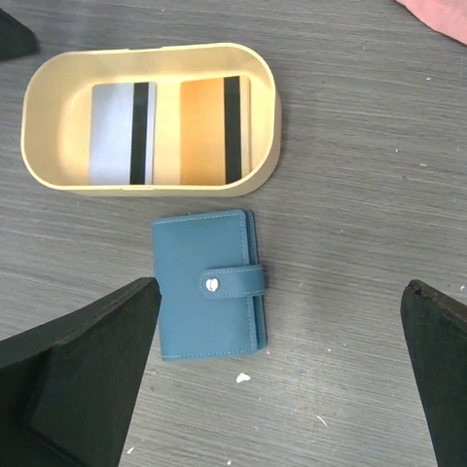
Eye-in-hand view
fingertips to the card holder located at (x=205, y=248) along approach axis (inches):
4.3
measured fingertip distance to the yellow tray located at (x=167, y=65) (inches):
9.6
